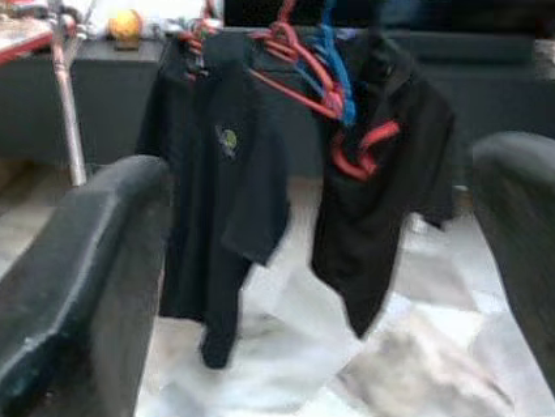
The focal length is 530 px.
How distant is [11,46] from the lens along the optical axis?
82.7 cm

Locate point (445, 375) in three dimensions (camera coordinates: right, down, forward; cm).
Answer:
(38.8, 38.7, 127.1)

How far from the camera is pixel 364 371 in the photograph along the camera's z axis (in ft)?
4.116

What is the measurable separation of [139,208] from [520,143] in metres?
0.064

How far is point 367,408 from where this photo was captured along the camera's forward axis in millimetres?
1158

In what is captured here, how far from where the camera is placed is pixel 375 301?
1.031 m

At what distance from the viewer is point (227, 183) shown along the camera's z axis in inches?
34.98

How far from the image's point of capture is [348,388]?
1200mm

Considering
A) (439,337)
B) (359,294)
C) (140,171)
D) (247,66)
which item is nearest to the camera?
(140,171)

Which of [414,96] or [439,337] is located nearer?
[414,96]

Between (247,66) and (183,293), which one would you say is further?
(183,293)

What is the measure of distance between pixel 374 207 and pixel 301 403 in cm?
48.8

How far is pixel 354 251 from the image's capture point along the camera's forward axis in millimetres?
1004

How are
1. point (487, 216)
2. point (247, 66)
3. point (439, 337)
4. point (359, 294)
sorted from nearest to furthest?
1. point (487, 216)
2. point (247, 66)
3. point (359, 294)
4. point (439, 337)

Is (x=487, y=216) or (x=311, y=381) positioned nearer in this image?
(x=487, y=216)

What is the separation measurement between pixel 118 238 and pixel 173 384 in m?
1.168

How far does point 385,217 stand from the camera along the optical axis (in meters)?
0.916

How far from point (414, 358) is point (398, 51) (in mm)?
781

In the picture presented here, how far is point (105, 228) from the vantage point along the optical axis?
69 mm

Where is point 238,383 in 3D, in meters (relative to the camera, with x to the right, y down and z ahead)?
(-0.089, 0.385, 1.180)

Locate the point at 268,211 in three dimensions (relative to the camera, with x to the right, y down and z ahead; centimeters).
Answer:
(-1.7, 0.3, 85.5)

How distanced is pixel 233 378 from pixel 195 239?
1.249 feet

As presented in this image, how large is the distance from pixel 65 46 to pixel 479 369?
115.1 cm
